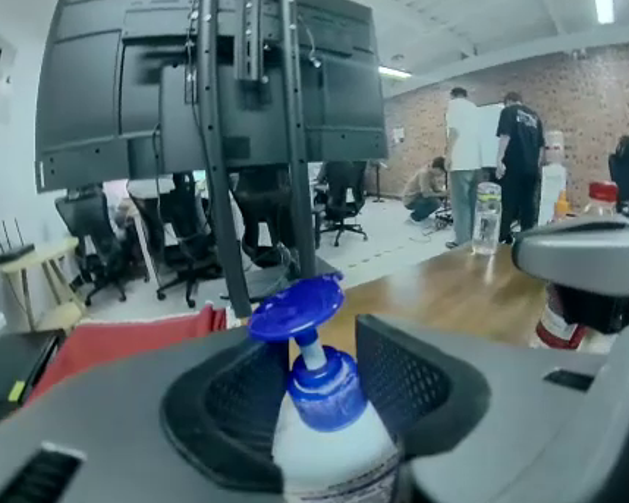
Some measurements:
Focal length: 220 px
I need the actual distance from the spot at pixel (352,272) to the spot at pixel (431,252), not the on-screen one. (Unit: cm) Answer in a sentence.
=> The segment joining the spot at pixel (352,272) and the spot at pixel (431,252) has a length of 96 cm.
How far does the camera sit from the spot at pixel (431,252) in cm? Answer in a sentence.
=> The depth at the spot at pixel (431,252) is 229 cm.
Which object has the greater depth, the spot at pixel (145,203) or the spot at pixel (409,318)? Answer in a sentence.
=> Of the spot at pixel (145,203) and the spot at pixel (409,318), the one sitting further away is the spot at pixel (145,203).
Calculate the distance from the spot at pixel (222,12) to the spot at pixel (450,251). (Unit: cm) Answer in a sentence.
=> The segment joining the spot at pixel (222,12) and the spot at pixel (450,251) has a length of 90 cm.
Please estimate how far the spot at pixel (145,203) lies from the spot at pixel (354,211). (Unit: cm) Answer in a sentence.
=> The segment joining the spot at pixel (145,203) and the spot at pixel (354,211) has a length of 213 cm.
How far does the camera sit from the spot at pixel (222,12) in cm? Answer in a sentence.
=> The spot at pixel (222,12) appears at a camera distance of 35 cm.
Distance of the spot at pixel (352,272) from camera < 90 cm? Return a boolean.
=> false
